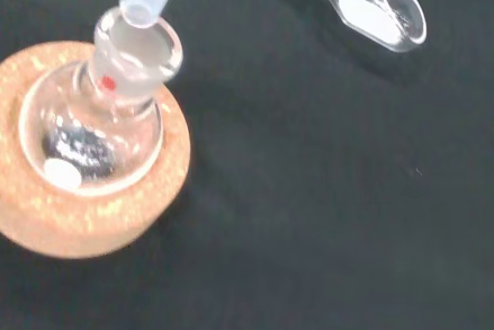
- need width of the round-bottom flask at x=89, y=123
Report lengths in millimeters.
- The round-bottom flask at x=89, y=123: about 44 mm.
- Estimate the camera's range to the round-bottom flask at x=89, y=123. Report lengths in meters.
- The round-bottom flask at x=89, y=123 sits about 0.237 m away.
